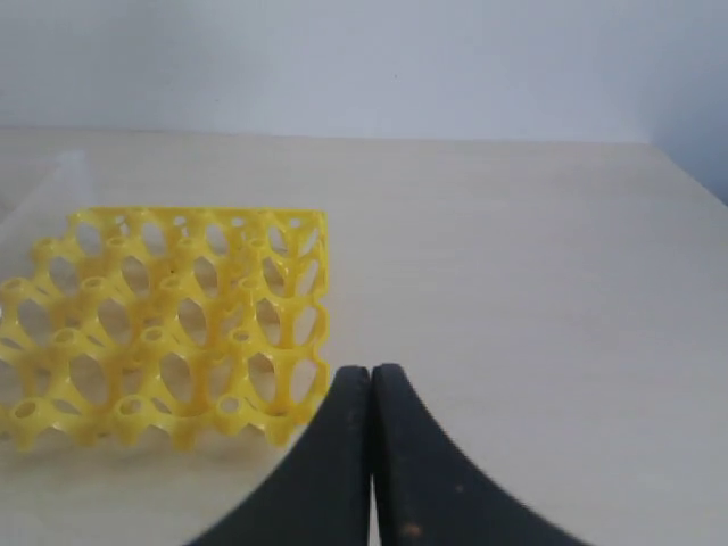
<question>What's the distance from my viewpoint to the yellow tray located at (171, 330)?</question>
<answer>13.3 in</answer>
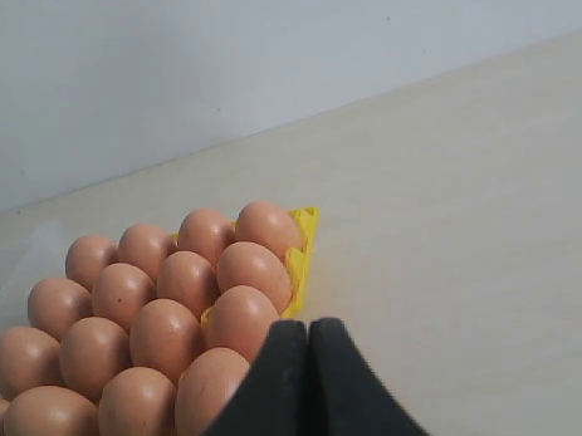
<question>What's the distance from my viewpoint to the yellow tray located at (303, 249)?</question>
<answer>16.5 in</answer>
